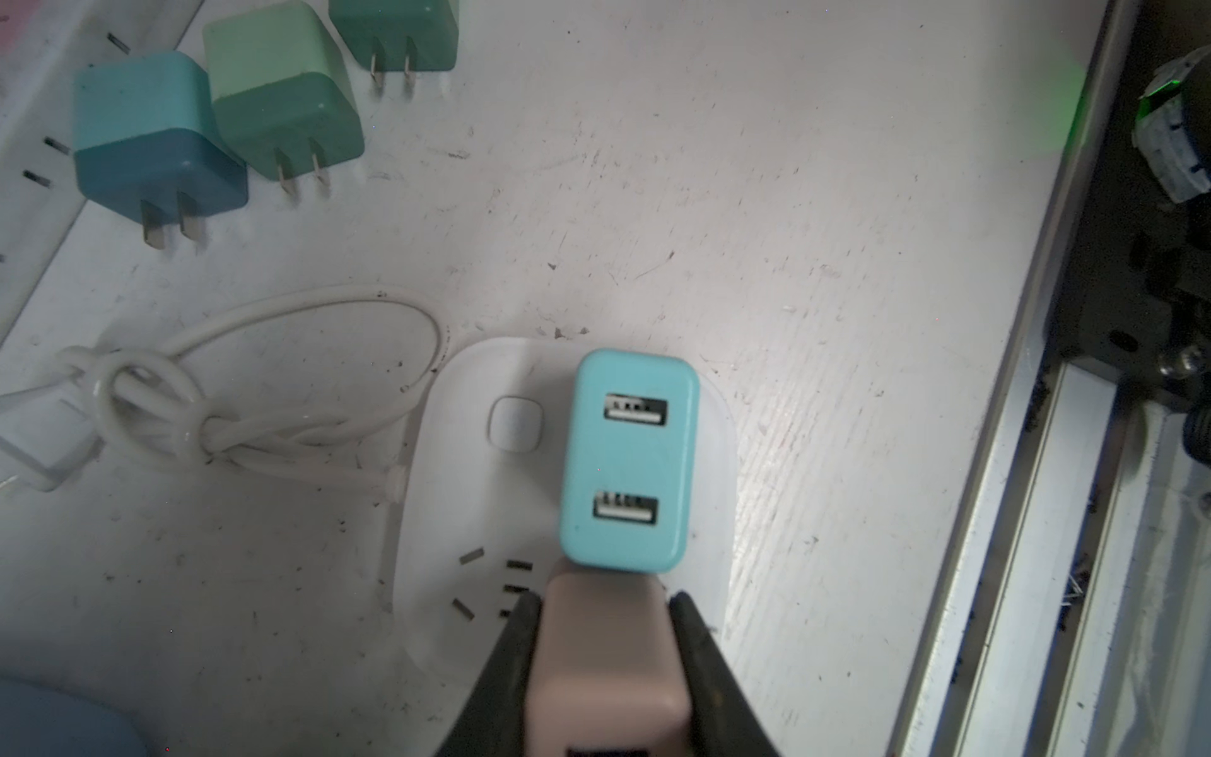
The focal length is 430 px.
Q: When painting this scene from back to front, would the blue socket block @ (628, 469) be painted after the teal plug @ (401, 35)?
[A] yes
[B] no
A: [A] yes
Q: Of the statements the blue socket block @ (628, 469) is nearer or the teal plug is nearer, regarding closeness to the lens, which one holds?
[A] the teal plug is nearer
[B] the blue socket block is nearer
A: [B] the blue socket block is nearer
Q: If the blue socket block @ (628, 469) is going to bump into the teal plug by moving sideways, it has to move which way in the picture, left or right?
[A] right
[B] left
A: [B] left
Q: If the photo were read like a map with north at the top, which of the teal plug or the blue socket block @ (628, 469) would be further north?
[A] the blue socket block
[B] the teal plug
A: [B] the teal plug
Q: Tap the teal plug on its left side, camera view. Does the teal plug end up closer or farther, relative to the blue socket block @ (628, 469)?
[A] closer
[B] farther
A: [A] closer
